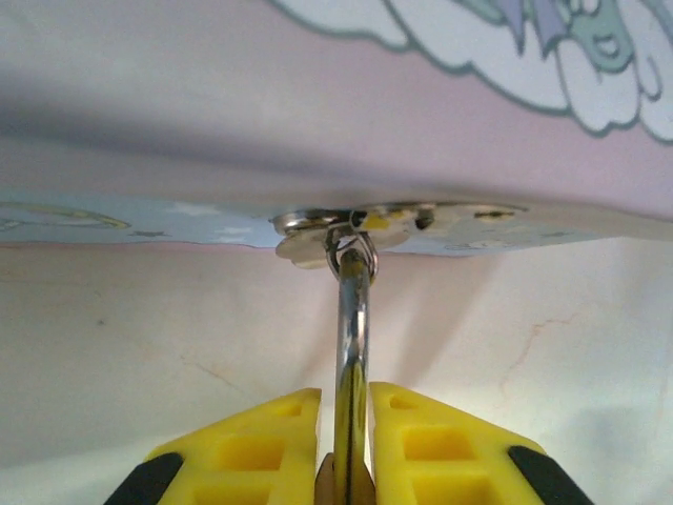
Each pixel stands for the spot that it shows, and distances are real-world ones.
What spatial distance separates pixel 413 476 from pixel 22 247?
0.080m

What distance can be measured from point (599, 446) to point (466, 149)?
171 mm

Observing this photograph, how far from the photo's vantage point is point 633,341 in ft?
0.602

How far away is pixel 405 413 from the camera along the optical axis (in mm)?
75

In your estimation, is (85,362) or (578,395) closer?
(85,362)

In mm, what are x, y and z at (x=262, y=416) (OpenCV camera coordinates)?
(-14, 31, 76)

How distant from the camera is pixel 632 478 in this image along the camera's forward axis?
0.171 meters

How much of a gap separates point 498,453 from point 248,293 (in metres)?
0.062

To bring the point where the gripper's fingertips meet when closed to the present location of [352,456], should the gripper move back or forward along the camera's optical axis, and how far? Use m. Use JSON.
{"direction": "back", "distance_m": 0.024}

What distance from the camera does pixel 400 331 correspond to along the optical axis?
0.119 metres

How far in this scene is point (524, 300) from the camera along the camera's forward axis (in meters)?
0.149

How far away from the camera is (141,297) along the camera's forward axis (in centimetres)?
8.7

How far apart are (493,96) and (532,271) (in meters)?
0.120

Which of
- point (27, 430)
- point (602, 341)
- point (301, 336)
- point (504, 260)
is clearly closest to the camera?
point (27, 430)

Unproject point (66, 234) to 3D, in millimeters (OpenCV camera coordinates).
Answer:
(-48, -3, 72)

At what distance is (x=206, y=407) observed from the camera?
0.091m

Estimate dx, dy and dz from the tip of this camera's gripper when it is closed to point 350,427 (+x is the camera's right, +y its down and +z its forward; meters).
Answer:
(0.001, -0.004, -0.022)

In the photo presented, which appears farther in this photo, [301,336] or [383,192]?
[301,336]

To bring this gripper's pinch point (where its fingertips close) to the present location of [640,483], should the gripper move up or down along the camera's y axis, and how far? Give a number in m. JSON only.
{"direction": "down", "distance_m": 0.064}

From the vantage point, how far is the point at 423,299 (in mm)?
125

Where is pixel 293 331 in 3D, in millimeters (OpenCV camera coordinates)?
(-11, 20, 103)

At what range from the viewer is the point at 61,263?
0.263 feet

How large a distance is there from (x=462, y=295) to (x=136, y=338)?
0.095 meters

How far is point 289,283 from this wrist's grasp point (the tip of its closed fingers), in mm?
31

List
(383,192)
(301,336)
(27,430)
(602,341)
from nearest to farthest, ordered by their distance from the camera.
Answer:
(383,192), (27,430), (301,336), (602,341)

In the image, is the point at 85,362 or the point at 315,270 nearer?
the point at 85,362

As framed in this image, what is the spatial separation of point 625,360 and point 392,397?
15.0cm
